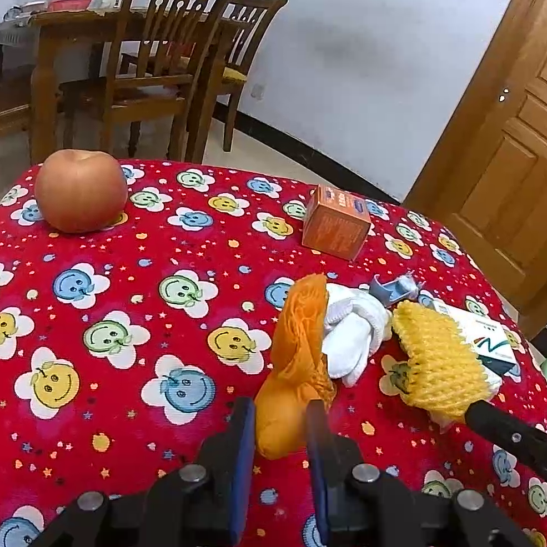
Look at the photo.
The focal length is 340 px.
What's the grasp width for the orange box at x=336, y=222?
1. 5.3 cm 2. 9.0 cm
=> 1.
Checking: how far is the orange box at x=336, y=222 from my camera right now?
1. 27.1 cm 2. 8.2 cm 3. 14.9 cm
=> 1.
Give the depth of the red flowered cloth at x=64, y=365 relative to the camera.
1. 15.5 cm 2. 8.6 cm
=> 1.
